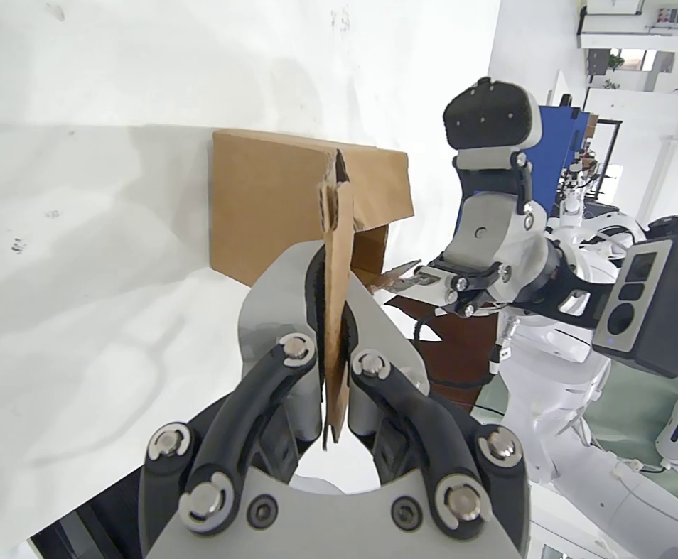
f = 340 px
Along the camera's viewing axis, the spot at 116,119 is 14.4 centimeters out.
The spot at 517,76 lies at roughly 324.3 centimeters from the camera.
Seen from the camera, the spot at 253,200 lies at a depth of 17.5 centimeters.
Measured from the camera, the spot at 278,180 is 16.0 centimeters away.
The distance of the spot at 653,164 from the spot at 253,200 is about 755.7 centimeters.
